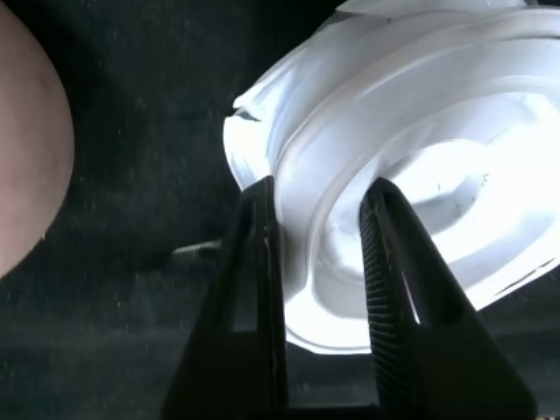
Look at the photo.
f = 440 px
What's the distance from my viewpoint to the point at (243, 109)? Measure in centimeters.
It's roughly 11.7 centimeters from the lens.
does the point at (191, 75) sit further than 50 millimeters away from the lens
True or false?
True
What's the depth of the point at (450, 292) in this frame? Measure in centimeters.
Maybe 8.4 centimeters.
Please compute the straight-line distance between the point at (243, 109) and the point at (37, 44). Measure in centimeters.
About 4.9 centimeters, straight-line.
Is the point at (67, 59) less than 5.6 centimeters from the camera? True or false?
False
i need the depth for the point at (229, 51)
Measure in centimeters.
Roughly 10.7 centimeters.
